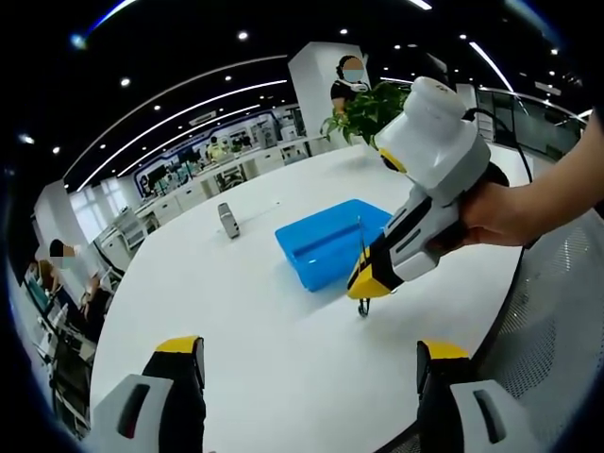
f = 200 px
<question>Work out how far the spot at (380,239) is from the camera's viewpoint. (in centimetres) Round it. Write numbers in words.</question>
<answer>nineteen centimetres</answer>
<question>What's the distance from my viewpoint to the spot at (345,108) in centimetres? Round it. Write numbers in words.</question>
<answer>sixty-two centimetres</answer>
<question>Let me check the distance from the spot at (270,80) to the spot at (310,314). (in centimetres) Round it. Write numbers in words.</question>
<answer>four hundred ninety-seven centimetres</answer>
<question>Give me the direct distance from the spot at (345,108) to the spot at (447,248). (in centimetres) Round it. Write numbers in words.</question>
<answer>seventy-two centimetres</answer>
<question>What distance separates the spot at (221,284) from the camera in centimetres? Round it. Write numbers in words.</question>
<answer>thirty-four centimetres</answer>
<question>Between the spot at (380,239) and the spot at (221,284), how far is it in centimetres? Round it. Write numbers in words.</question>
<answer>twenty-nine centimetres</answer>
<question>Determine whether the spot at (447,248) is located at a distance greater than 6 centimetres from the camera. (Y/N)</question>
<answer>Y</answer>
